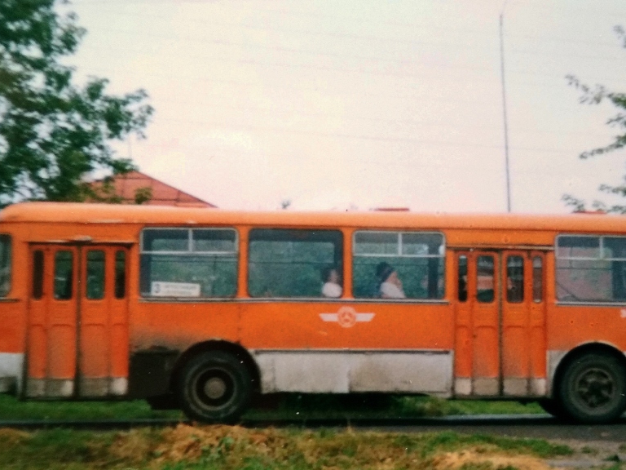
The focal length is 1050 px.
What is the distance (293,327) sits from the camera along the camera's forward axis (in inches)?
588

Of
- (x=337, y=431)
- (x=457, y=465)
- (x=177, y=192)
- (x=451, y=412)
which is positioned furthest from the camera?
(x=177, y=192)

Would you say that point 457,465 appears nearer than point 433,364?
Yes

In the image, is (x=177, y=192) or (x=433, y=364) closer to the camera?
(x=433, y=364)

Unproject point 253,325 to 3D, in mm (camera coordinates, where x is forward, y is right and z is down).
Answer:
(14941, -846, 1285)

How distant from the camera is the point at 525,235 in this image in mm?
15486

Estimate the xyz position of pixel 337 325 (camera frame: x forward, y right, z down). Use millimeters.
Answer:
(14989, 342, 1292)

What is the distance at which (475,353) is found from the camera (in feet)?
49.7

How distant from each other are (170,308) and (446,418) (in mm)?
5327

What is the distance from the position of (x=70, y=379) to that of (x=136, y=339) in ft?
3.43

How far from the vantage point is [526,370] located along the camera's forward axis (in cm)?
1524

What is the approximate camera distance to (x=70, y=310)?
1481 centimetres

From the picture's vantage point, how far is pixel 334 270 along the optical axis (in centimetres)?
1512

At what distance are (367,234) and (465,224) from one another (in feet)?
4.85

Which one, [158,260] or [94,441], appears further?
[158,260]

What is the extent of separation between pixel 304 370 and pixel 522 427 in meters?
3.25

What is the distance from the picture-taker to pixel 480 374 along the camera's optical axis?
49.7 feet

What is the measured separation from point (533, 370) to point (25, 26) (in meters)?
11.6

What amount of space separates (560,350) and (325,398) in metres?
4.05

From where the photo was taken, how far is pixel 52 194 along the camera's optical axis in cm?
1949

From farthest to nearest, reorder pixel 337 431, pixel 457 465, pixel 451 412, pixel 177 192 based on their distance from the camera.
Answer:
pixel 177 192 > pixel 451 412 > pixel 337 431 > pixel 457 465

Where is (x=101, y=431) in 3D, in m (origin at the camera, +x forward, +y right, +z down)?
(14.43, -2.87, 2.66)

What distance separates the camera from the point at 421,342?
15.1m
